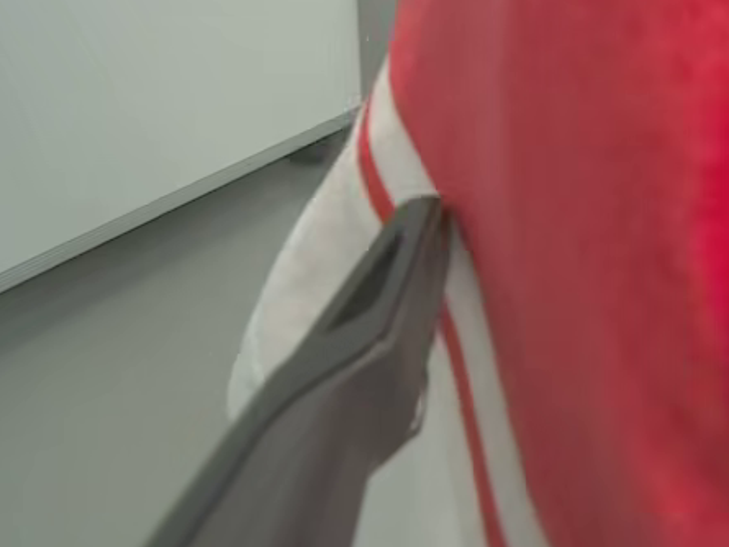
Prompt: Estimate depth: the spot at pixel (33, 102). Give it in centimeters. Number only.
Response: 62.0

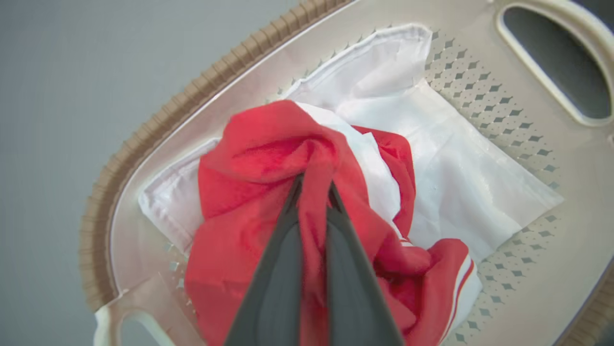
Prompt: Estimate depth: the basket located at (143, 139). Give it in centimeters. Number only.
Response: 14.4

